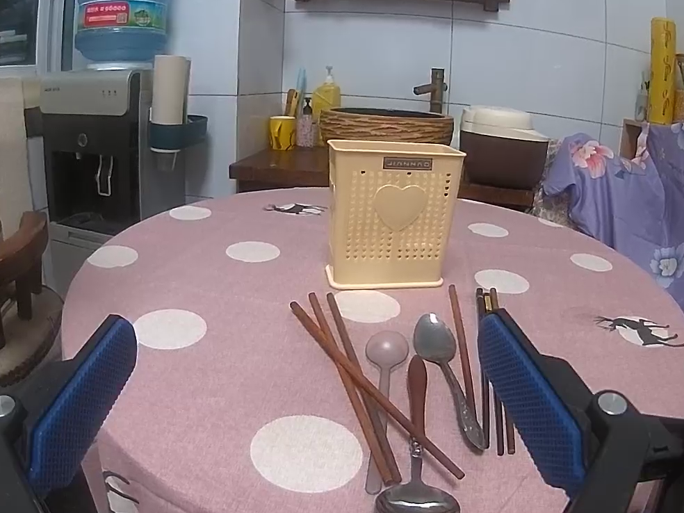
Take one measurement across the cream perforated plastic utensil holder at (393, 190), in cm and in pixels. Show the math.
True size ≈ 13.4 cm
Opposite edges: (330, 214), (452, 216)
Size in the image = √((452 − 330)² + (216 − 214)²) = 122 px
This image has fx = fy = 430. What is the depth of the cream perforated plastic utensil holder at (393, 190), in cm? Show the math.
Depth = focal length × true size / size in the image = 430 × 13.4 / 122 = 47.2 cm
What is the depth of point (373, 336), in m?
0.350
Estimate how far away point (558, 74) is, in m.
1.265
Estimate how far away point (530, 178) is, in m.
0.942
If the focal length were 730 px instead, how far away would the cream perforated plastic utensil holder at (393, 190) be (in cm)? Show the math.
Depth = focal length × true size / size in the image = 730 × 13.4 / 122 = 80.2 cm
